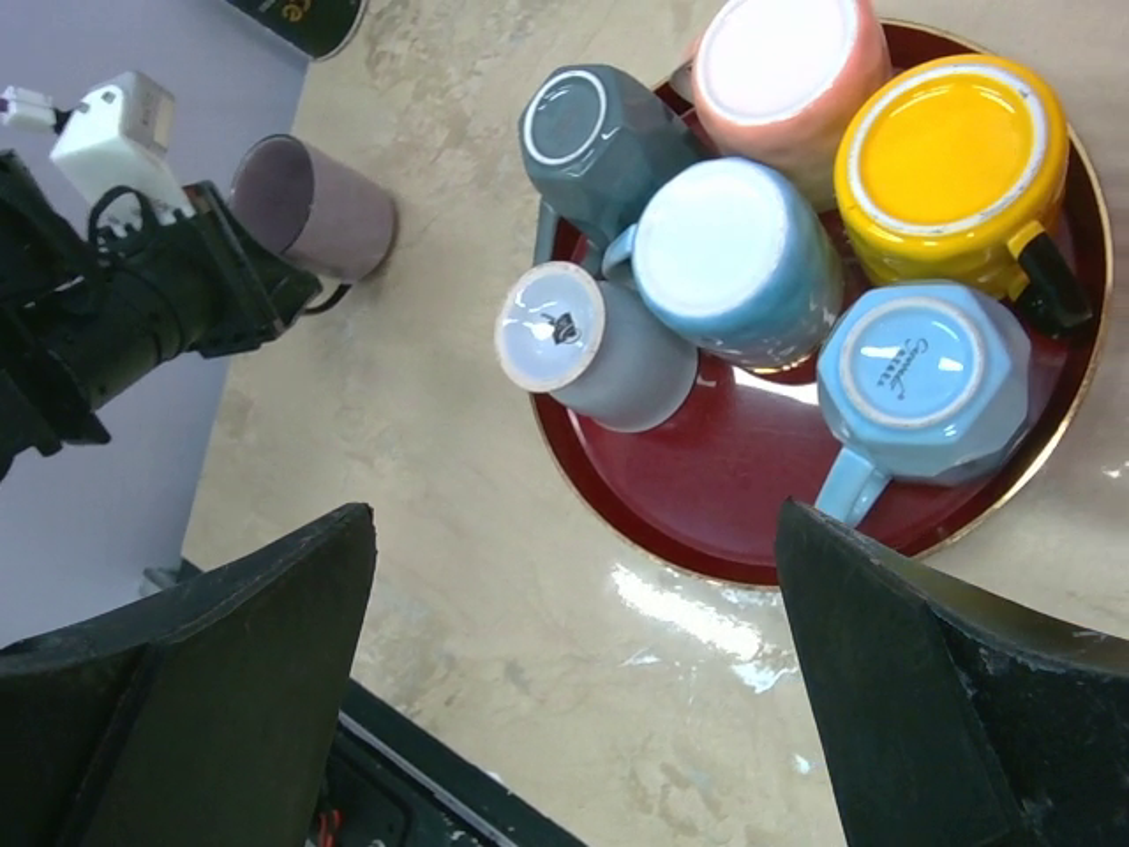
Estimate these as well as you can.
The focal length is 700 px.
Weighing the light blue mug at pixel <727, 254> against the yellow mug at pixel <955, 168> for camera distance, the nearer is the yellow mug.
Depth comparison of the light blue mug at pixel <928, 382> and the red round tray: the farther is the red round tray.
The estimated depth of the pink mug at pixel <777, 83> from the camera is 11.8 in.
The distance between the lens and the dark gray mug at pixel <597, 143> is 12.6 in.
